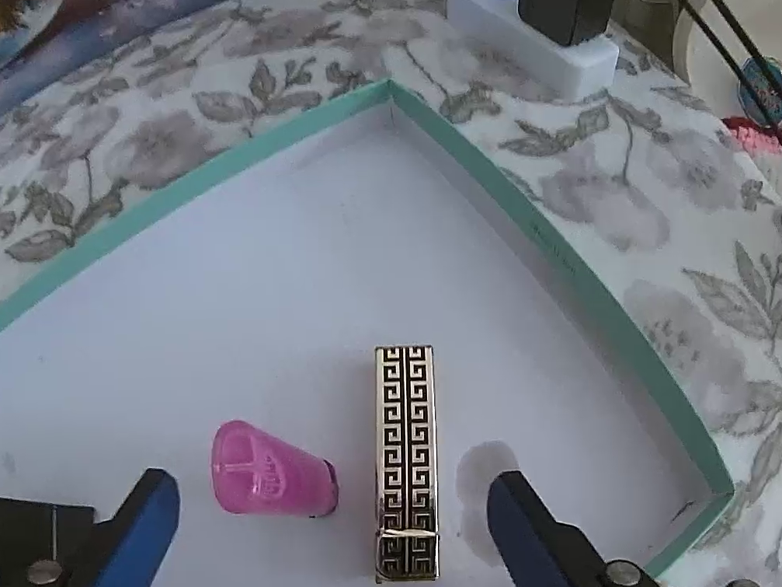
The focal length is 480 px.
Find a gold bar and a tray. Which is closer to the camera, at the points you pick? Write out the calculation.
Gold bar: at (408, 536), depth: about 14.0 cm
Tray: at (248, 290), depth: about 20.2 cm
Comparison: 14.0 < 20.2
Closer: gold bar
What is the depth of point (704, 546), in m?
0.131
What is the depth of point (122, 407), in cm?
19.2
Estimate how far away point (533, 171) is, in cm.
20.5
